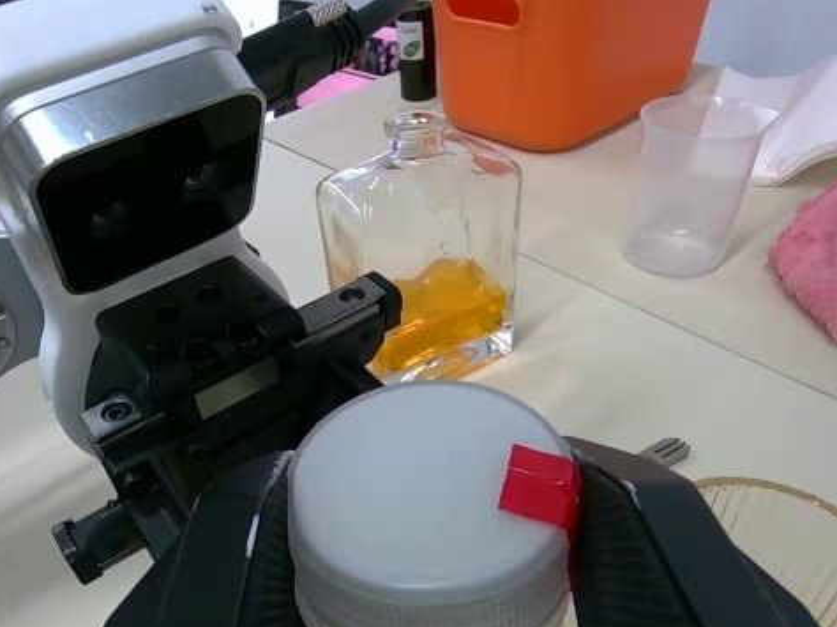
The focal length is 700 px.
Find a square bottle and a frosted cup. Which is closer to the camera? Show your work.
Square bottle: at (421, 264), depth ≈ 34.8 cm
Frosted cup: at (693, 175), depth ≈ 40.9 cm
Depths: 34.8 < 40.9
Answer: square bottle
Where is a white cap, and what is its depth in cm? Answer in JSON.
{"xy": [421, 484], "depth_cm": 8.4}
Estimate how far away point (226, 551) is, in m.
0.070
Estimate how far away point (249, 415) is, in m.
0.152
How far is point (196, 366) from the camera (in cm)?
13.5
